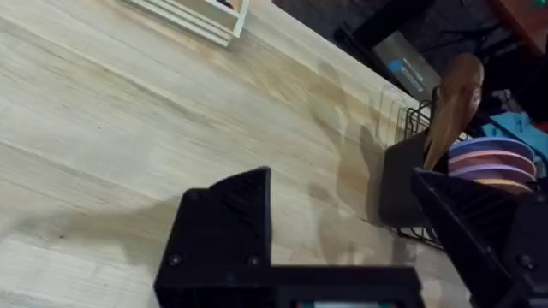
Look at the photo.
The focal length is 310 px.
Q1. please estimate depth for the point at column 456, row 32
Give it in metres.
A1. around 2.494m

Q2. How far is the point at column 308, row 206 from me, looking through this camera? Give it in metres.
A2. around 0.510m

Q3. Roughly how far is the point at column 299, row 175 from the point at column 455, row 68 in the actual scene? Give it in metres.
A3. around 0.275m

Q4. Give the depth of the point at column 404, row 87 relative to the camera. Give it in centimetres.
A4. around 204.4cm

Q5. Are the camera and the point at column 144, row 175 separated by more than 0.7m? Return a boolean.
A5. false

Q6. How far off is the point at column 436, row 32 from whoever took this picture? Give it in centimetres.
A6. around 251.8cm

